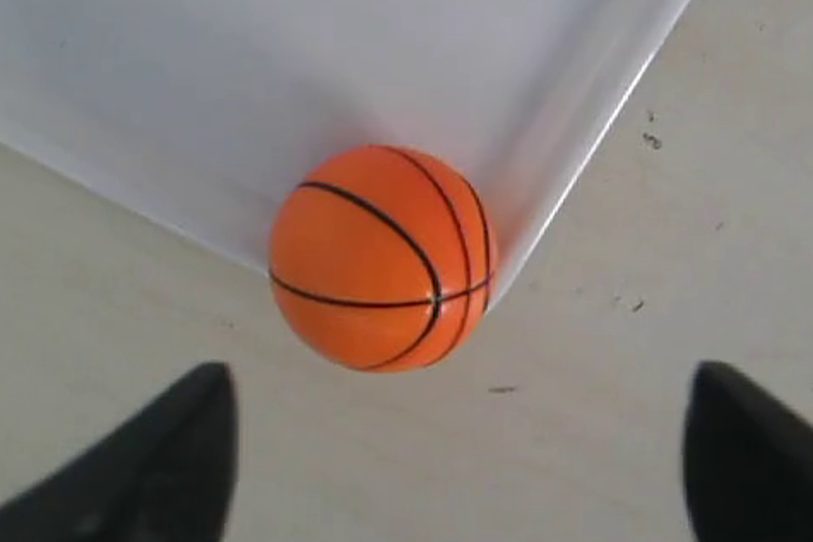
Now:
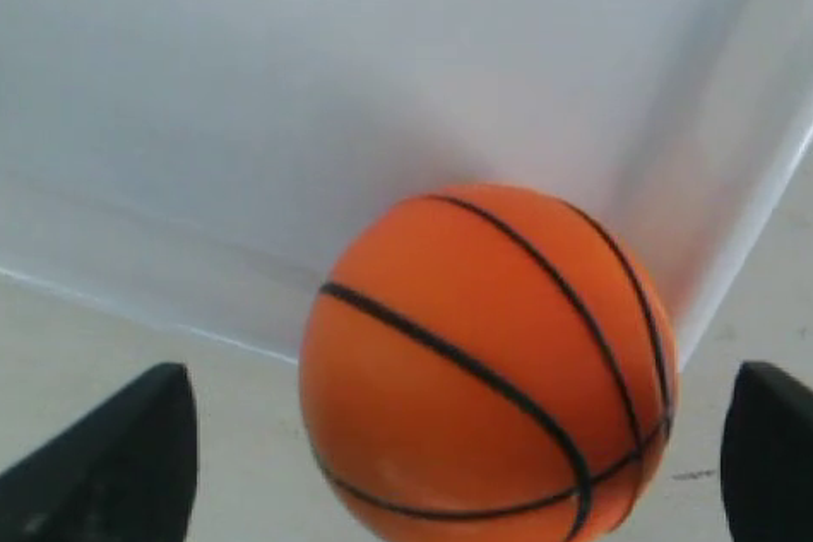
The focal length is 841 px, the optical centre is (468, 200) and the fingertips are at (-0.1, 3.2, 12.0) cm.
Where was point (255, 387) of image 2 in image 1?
[205, 284]
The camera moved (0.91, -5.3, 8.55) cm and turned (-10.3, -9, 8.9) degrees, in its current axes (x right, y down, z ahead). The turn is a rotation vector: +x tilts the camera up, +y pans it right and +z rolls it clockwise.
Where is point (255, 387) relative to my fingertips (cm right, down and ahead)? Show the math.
Match in image 1: (205, 284)
Lens distortion: small
With the camera's turn undone = (205, 284) rotated by (10.3, 9, -8.9) degrees = (349, 161)
Parallax in y = 161 - 387 = -226 px
Pixels from centre = 161 - 200 = -39 px
Depth = (focal length * move down - pixels from centre * move ahead) / parallax = (841 * (-5.3) - (-39) * 8.55) / (-226) = (-4457.3 - (-333.45)) / (-226) = -4123.85 / (-226) = 18.2 cm
Right of the camera = (x - centre x) * depth / focal length = (255 - 468) * 18.2 / 841 = -4.6 cm
Down from the camera = (y - centre y) * depth / focal length = (387 - 200) * 18.2 / 841 = 4.0 cm
Offset = (right, down, depth) - fingertips = (-4.6, 4.0, 18.2) - (-0.1, 3.2, 12.0) = (-4.5, 0.8, 6.2) cm
Between the fingers? no
